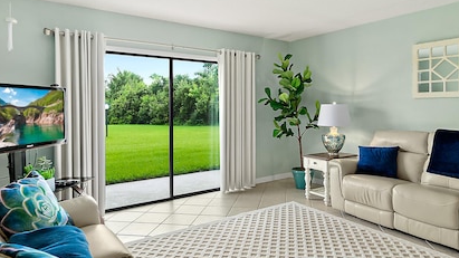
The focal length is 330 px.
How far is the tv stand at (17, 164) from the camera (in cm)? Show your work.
Opposite edges: (15, 150), (15, 181)
True span ≈ 28.9 cm
Apparent span = 181 - 150 = 31 px
Depth = focal length * true span / apparent span = 330 * 28.9 / 31 = 307.6 cm
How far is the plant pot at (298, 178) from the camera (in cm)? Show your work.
Opposite edges: (298, 167), (299, 189)
True span ≈ 35.3 cm
Apparent span = sqrt((299 - 298)^2 + (189 - 167)^2) = 22 px
Depth = focal length * true span / apparent span = 330 * 35.3 / 22 = 529.5 cm
